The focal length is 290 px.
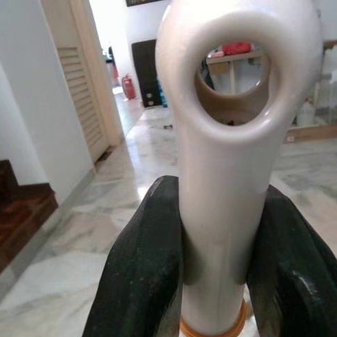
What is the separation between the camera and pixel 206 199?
0.061 m

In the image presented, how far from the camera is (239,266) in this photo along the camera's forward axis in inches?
2.91

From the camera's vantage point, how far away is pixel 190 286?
81 mm

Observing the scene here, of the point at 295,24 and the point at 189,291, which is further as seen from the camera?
the point at 189,291

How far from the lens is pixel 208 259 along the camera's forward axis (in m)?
0.071

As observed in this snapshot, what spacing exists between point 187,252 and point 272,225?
2.2cm

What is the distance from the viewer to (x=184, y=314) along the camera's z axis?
0.092 meters

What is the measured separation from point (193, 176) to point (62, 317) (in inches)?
44.64

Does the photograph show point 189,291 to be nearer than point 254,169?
No

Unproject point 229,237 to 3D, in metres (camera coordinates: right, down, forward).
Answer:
(0.014, 0.016, 0.066)

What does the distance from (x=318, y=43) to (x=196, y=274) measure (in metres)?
0.063

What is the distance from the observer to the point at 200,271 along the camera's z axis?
7.5 cm

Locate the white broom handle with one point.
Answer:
[227,155]

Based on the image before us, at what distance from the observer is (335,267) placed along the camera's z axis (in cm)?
6.4

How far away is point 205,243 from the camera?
2.68 inches

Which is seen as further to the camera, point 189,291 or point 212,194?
point 189,291

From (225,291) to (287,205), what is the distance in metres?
0.030

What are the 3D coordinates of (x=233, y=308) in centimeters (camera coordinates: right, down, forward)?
(2.0, 4.3, 8.7)
